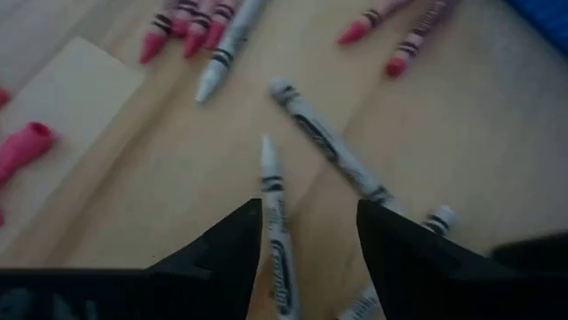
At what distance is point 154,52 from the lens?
0.14 m

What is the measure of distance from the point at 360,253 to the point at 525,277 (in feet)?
0.29

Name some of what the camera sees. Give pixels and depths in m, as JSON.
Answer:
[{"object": "grey crayon", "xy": [276, 241], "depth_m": 0.123}]

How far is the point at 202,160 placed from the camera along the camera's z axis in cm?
13.1

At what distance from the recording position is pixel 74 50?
13.9 cm

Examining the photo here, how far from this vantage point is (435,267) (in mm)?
61

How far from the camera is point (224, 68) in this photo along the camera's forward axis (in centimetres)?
13.7

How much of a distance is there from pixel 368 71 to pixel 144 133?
11.1 centimetres

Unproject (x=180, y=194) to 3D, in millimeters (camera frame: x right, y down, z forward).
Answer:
(-45, 15, 127)

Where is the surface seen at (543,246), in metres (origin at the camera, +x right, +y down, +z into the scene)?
(0.110, 0.036, 0.120)

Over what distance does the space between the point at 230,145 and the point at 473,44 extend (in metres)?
0.14

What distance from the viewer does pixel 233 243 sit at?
6.9 centimetres

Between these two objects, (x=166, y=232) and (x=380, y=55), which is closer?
(x=166, y=232)

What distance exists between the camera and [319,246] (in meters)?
0.12

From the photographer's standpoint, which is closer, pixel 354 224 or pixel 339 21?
pixel 354 224

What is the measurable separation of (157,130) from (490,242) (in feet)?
0.53

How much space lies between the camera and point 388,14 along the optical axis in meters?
0.15
